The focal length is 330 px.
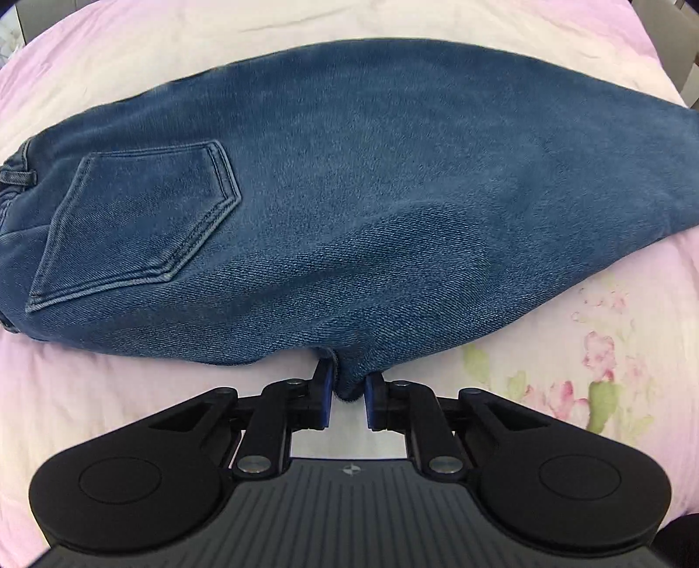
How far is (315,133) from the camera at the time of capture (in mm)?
182

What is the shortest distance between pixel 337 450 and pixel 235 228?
121mm

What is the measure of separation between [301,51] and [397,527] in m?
0.275

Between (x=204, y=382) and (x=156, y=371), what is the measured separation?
0.103 feet

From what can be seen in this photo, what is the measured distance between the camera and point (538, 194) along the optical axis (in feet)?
0.579

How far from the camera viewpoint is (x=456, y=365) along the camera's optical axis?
0.155 meters

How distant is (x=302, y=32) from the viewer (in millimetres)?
246

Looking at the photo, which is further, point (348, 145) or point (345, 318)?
point (348, 145)

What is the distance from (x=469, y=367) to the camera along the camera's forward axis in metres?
0.155

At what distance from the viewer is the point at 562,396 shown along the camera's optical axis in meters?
0.149

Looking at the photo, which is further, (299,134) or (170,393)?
(299,134)

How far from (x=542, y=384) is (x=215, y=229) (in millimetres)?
195

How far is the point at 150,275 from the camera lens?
14.8 cm

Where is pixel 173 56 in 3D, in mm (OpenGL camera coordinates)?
(-183, 241, -237)

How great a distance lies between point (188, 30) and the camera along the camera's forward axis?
259 millimetres

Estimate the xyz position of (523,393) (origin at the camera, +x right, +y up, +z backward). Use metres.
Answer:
(0.091, -0.054, -0.151)

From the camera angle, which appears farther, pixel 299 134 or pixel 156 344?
pixel 299 134

